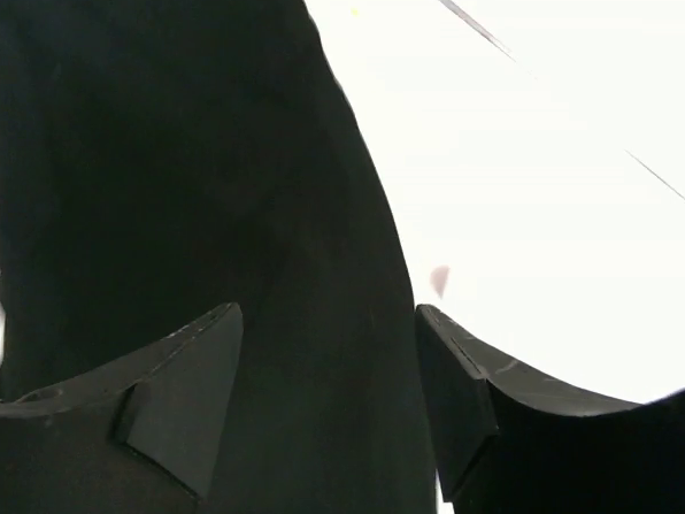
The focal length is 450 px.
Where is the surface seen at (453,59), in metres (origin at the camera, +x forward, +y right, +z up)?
(0.250, 0.062, 0.110)

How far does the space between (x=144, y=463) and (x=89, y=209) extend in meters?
0.175

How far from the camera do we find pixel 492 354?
9.7 cm

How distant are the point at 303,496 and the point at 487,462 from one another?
0.178 meters

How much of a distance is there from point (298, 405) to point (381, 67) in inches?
7.25

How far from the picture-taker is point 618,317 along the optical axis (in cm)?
25.9

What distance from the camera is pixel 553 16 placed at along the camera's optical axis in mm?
252

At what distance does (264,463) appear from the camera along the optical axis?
223 mm

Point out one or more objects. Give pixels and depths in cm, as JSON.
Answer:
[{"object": "leg fabric", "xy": [189, 177], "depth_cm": 22.5}]

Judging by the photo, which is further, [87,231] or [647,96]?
[647,96]

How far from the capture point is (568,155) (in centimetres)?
25.9

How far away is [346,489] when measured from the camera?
228mm

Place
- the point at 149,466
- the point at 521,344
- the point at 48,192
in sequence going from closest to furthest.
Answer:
the point at 149,466
the point at 48,192
the point at 521,344

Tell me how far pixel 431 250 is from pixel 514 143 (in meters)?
0.078

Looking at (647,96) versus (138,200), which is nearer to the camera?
(138,200)

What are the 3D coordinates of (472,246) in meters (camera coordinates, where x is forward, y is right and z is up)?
(0.251, 0.073, 0.006)

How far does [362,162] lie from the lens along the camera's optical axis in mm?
243

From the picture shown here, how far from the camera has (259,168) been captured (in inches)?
9.15
